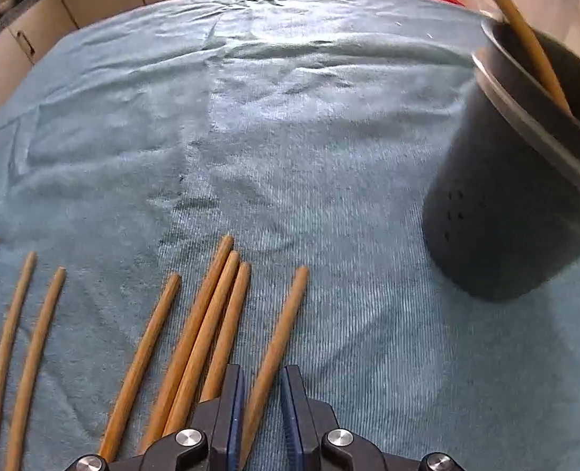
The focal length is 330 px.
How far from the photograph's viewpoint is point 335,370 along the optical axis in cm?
11.8

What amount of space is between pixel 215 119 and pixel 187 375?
5.81 inches

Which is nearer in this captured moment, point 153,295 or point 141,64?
point 153,295

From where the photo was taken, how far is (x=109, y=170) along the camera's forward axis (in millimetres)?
176

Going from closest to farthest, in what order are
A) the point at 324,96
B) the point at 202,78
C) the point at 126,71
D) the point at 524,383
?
the point at 524,383, the point at 324,96, the point at 202,78, the point at 126,71

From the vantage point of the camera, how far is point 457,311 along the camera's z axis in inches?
4.99

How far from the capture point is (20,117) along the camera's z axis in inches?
9.25

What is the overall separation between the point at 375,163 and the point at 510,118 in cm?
9.4

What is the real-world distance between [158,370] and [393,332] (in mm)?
99

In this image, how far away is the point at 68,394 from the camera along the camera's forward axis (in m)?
0.112

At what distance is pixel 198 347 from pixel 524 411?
5.88 inches

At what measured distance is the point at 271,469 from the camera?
0.099m

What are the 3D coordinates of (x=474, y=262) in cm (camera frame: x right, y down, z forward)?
(7.5, 0.8, 11.7)

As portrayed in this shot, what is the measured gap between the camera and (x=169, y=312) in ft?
0.431

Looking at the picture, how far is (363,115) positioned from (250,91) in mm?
75

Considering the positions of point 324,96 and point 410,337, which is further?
point 324,96

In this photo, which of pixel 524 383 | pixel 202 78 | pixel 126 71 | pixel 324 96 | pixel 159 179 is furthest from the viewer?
pixel 126 71

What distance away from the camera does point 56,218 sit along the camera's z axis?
0.162 m

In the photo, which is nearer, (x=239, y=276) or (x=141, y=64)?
(x=239, y=276)

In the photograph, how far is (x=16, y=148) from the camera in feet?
0.684

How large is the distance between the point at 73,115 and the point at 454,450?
1.090 ft

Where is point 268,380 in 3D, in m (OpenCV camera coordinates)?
(-0.008, 0.055, 0.115)

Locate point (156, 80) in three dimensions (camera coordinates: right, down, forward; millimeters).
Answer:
(-100, -127, 222)
